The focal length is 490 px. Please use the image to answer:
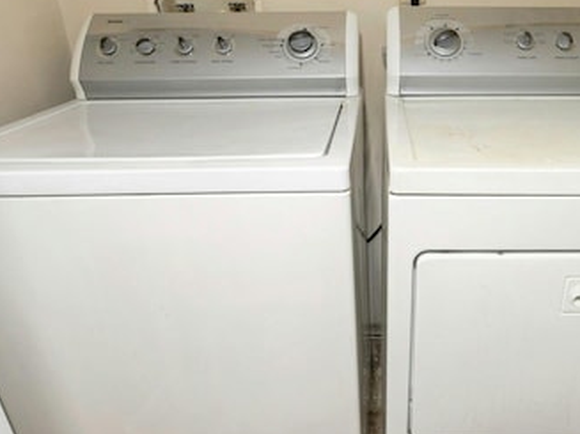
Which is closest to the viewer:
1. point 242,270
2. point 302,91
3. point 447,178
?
point 447,178

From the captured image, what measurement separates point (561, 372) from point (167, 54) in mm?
1135

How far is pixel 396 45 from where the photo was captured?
3.84ft

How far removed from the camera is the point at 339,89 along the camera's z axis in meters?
1.22

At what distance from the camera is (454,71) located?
1.13 m

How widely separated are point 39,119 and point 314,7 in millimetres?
775

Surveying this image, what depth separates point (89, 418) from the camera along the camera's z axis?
102 centimetres

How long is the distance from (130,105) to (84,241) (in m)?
0.54

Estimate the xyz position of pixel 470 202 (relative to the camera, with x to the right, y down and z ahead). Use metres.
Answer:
(0.27, -0.02, 0.69)

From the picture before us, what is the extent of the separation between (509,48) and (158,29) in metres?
0.88

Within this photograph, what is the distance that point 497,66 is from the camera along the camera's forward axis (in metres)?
1.11

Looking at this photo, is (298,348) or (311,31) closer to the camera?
(298,348)

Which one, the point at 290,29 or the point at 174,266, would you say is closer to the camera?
the point at 174,266

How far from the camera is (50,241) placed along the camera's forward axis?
85 centimetres

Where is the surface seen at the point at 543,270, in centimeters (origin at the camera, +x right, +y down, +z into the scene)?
(40, 8, 70)

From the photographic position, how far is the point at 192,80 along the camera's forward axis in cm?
127

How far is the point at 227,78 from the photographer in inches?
49.4

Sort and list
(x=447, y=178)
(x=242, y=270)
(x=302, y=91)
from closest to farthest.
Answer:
1. (x=447, y=178)
2. (x=242, y=270)
3. (x=302, y=91)

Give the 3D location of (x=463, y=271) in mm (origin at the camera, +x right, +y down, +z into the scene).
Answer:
(276, 87, 737)

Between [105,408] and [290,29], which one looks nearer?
[105,408]

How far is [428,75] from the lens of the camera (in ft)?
3.76

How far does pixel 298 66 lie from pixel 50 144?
56 cm

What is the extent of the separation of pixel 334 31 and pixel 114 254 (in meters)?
0.75
